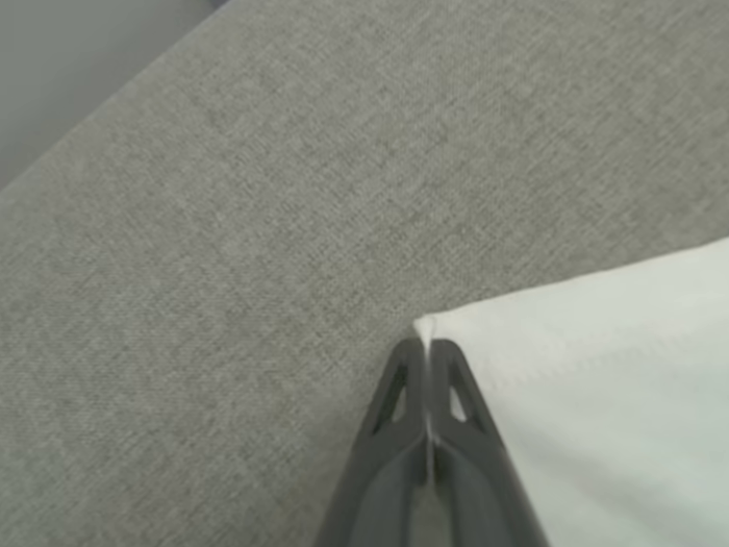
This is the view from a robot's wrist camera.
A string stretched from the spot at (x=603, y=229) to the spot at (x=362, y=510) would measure 0.08 m.
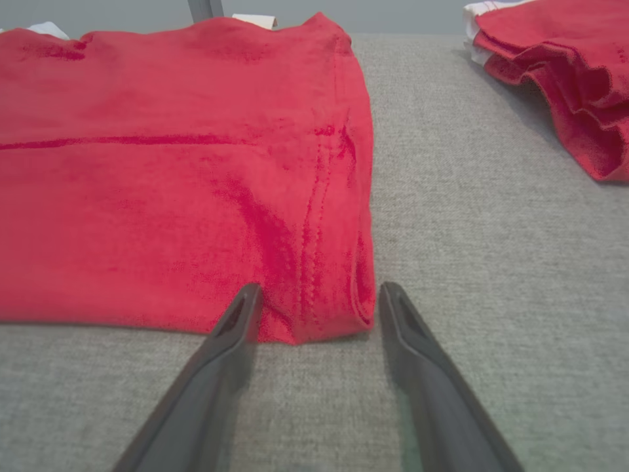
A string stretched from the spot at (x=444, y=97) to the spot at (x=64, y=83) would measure 0.22 m.
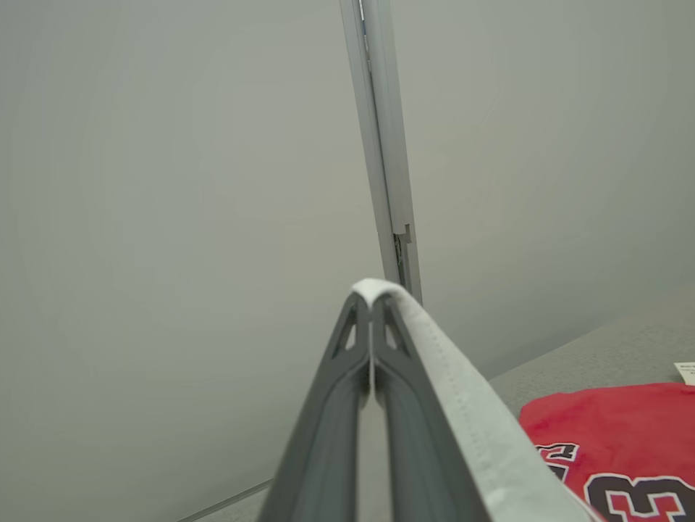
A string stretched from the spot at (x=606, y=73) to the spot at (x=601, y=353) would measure 0.54 m.
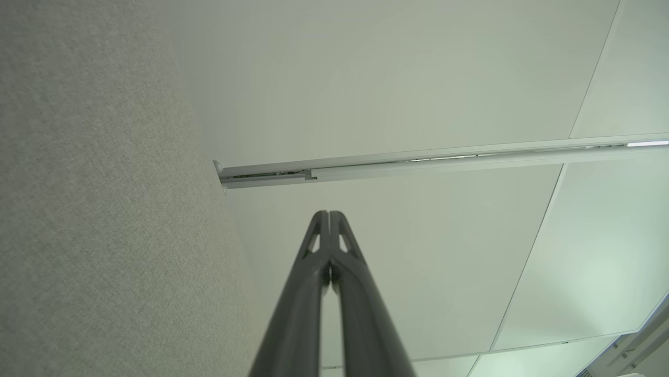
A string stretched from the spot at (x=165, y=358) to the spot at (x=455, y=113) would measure 0.75 m.
